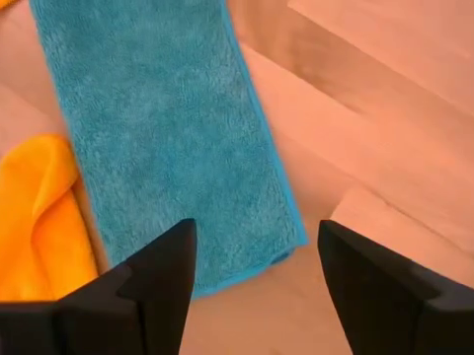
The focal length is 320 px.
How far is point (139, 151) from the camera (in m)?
0.26
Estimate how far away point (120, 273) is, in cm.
6.5
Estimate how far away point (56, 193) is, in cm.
24.5
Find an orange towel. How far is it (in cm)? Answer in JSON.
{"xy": [4, 250], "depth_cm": 24.8}
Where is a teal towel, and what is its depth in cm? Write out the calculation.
Pixel: (176, 151)
Edge pixels: (79, 161), (257, 99)
Size in pixels = √((257 − 79)² + (161 − 99)²) = 188 px
Actual size ≈ 15.2 cm
Depth = focal length × actual size / size in pixels = 320 × 15.2 / 188 = 25.9 cm
